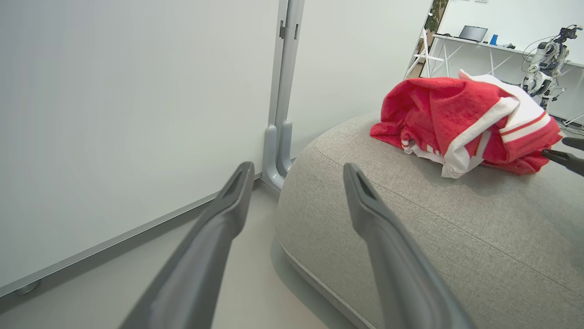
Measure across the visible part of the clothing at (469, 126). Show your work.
Actual size ≈ 13.4 cm
Opposite edges: (447, 177), (491, 76)
Size in the image = sqrt((491 - 447)^2 + (177 - 76)^2) = 110 px
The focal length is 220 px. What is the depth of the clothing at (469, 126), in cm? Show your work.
Depth = focal length * actual size / size in the image = 220 * 13.4 / 110 = 26.8 cm
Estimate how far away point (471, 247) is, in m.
0.241
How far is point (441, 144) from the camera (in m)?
0.273
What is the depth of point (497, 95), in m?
0.234
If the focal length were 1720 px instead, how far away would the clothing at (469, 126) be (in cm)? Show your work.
Depth = focal length * actual size / size in the image = 1720 * 13.4 / 110 = 209.5 cm
